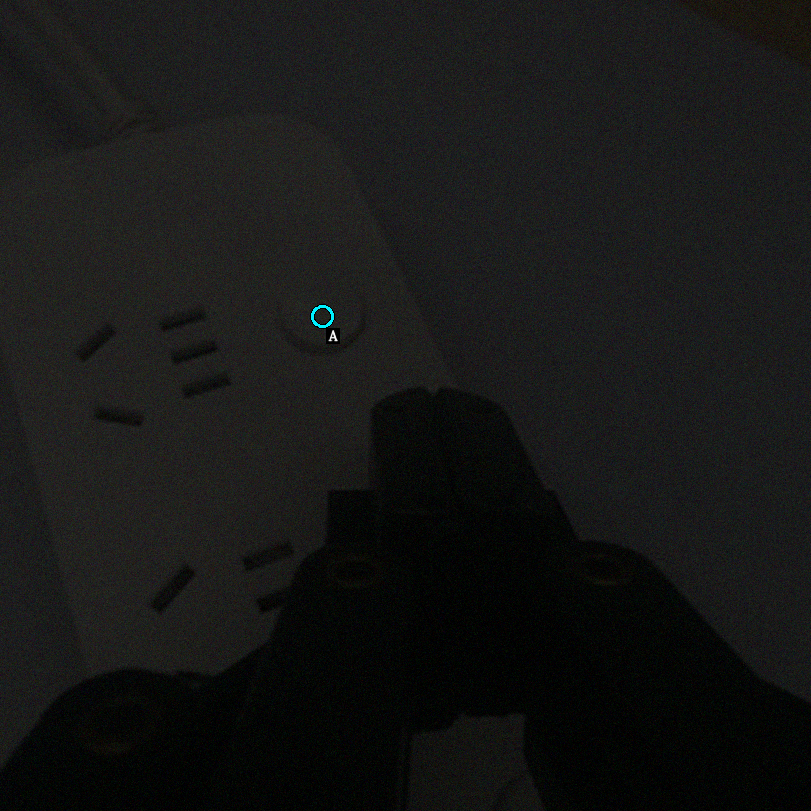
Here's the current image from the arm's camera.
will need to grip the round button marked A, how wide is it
1.4 centimeters.

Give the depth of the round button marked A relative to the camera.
12.0 centimeters.

